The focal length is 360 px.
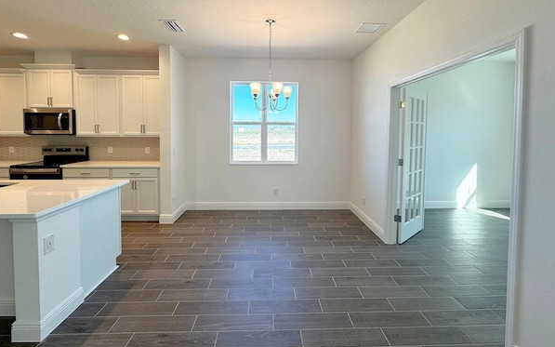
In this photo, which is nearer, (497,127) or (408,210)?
(408,210)

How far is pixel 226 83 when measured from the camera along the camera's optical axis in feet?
21.0

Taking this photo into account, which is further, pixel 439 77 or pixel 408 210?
pixel 439 77

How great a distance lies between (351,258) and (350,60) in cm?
392

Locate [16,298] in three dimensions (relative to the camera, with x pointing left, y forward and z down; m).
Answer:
(1.69, 2.29, 0.81)

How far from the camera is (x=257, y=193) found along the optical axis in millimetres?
6643

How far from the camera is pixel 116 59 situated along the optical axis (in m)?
6.26

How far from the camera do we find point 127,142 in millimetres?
6250

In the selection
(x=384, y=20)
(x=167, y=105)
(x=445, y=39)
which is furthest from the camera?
(x=167, y=105)

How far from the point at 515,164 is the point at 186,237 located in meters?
3.86

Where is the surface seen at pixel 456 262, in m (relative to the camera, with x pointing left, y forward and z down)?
(-1.96, 3.90, 0.98)

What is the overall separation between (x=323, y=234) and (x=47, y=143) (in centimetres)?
501

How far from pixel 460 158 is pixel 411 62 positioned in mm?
3815

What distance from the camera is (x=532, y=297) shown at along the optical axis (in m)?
2.00

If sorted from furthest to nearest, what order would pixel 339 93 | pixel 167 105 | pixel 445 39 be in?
pixel 339 93, pixel 167 105, pixel 445 39

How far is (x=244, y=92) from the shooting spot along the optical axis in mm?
6527

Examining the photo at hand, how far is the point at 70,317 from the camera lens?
2628mm

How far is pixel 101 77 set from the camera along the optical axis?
19.1ft

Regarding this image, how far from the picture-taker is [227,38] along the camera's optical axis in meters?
5.10

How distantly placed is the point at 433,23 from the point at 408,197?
7.18 feet

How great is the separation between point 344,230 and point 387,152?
1346 mm

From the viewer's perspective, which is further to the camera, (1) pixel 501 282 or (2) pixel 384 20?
(2) pixel 384 20

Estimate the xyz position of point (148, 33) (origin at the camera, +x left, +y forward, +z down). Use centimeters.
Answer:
(174, 481, -189)
